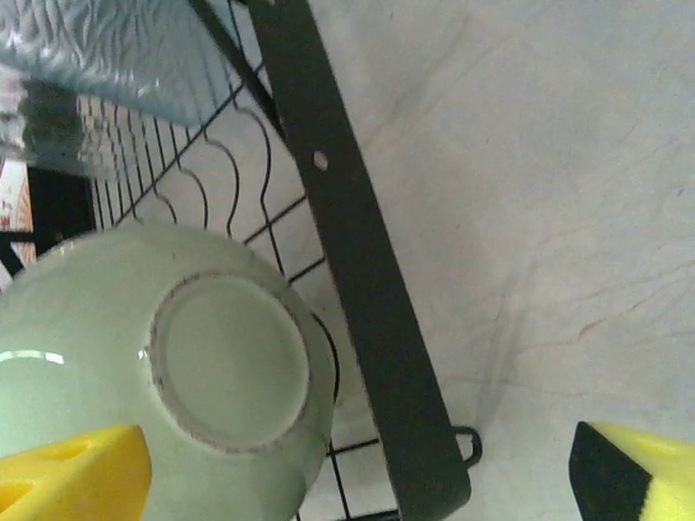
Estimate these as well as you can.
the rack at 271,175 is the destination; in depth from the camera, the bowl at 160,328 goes farther
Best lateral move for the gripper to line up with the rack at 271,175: left.
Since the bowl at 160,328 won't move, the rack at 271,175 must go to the left in the image to meet it.
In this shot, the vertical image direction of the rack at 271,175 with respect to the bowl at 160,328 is up.
